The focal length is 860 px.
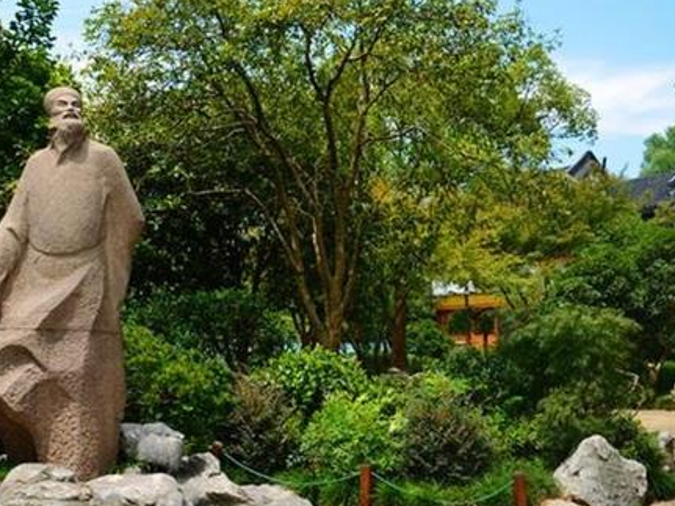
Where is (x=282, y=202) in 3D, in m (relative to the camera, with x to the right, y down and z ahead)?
(-0.84, -0.77, 13.14)

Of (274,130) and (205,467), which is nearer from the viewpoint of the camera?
(205,467)

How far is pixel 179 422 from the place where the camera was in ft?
27.4

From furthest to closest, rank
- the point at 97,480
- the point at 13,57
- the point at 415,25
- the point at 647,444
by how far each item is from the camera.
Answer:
1. the point at 13,57
2. the point at 415,25
3. the point at 647,444
4. the point at 97,480

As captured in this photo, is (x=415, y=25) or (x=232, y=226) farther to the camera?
(x=232, y=226)

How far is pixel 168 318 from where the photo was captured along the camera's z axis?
12.2 m

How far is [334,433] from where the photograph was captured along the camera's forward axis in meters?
8.62

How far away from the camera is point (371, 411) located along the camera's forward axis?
907cm

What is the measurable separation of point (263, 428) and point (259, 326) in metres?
4.28

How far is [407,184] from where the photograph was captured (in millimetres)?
15097

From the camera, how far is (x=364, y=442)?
8427mm

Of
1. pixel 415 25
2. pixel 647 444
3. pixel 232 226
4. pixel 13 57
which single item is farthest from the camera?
pixel 232 226

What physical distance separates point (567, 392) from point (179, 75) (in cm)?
626

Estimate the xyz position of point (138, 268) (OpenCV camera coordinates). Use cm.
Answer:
(-353, 28, 1513)

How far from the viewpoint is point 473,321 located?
2997 centimetres

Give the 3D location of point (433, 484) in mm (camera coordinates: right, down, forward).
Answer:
(867, 2110, 7902)

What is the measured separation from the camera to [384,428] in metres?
8.75

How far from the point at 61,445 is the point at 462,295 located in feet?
68.6

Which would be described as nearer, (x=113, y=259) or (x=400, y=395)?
(x=113, y=259)

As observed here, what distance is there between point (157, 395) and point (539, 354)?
4.46 m

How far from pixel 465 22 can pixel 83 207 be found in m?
6.23

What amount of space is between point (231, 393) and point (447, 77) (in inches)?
200

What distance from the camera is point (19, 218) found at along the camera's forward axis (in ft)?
20.8
